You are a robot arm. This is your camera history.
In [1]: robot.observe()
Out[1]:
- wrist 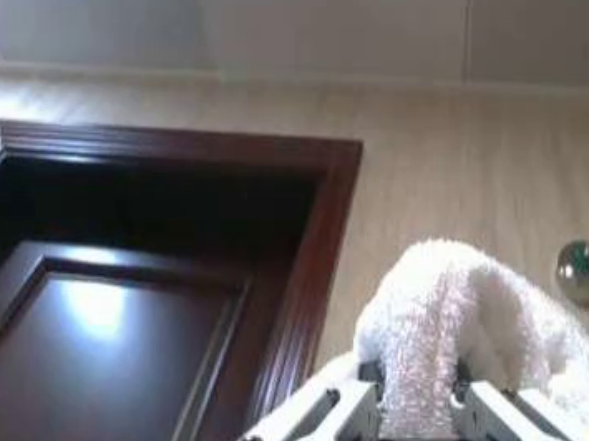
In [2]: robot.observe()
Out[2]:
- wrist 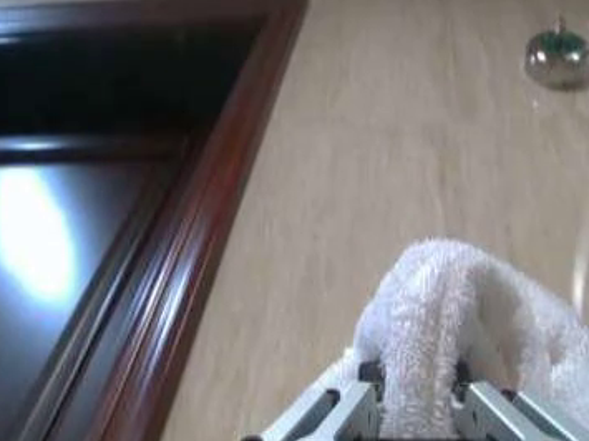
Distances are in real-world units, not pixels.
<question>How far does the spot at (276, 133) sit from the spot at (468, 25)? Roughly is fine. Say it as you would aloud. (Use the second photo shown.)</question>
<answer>thirty-seven centimetres</answer>
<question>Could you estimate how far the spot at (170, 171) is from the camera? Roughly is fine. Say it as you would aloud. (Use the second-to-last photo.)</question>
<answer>one hundred sixteen centimetres</answer>
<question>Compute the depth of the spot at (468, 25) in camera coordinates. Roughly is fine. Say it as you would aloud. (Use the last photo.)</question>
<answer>eighty-five centimetres</answer>
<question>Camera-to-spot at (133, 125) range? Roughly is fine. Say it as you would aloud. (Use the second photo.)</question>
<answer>one hundred five centimetres</answer>
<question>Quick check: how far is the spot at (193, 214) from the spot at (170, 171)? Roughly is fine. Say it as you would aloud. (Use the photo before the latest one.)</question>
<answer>eight centimetres</answer>
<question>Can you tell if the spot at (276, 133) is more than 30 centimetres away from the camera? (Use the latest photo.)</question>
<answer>yes</answer>
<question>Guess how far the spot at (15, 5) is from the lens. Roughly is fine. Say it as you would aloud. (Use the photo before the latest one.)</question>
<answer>one hundred forty-six centimetres</answer>
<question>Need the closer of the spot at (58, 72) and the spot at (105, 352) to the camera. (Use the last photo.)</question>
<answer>the spot at (105, 352)</answer>
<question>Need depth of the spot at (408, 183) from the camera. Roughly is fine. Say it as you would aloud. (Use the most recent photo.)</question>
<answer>sixty-one centimetres</answer>
